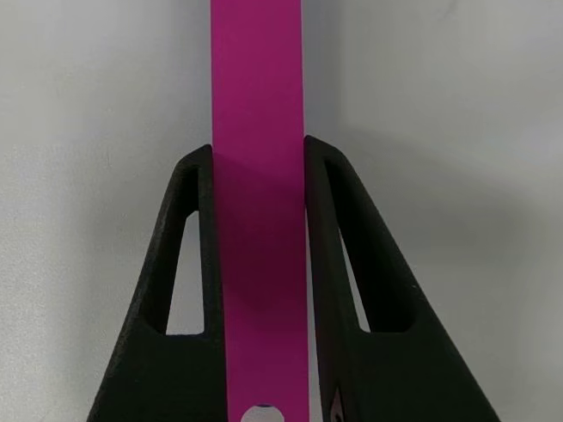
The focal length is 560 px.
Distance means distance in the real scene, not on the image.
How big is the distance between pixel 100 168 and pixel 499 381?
0.351ft

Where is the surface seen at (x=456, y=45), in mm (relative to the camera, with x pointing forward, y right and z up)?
(139, 42, 40)

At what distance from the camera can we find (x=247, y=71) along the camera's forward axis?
118 millimetres

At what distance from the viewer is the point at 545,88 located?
0.460ft

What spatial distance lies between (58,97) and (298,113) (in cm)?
5.9

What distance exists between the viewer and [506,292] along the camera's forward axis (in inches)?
5.48

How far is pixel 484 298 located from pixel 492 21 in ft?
0.22

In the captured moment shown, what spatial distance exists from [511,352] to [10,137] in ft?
0.43

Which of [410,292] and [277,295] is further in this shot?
[277,295]

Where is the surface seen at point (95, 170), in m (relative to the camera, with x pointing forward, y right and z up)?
(0.131, -0.045, 0.010)

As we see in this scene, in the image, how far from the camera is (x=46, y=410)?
0.13 meters

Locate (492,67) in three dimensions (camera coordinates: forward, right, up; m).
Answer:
(0.139, 0.050, 0.035)

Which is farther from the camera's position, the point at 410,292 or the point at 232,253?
the point at 232,253

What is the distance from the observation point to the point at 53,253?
131 mm

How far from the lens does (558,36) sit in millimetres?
141

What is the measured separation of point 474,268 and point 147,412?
91 mm

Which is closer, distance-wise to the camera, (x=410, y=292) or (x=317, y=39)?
(x=410, y=292)

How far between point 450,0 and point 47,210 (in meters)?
0.11

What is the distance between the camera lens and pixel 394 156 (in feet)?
0.45

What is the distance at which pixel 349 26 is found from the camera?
0.14 m

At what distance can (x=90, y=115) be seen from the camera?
13.1 cm
